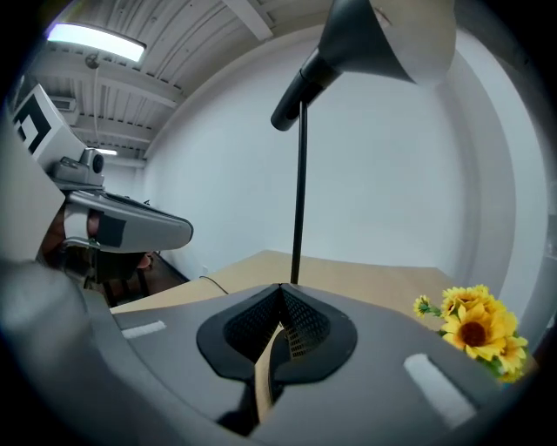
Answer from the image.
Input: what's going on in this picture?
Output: a wide-angle view over a gripper shows a light wooden table with a black desk lamp, some yellow sunflowers on the right, another gripper device on the left, and a white wall behind.
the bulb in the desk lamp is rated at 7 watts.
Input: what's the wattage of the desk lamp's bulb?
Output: the desk lamp's bulb is rated at 7 watts.
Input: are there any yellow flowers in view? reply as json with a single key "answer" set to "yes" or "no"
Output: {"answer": "yes"}
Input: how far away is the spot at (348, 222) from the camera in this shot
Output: The depth is 23.4 inches.
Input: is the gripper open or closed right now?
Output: looks nearly closed
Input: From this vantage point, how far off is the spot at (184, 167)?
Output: Around 50.9 inches.
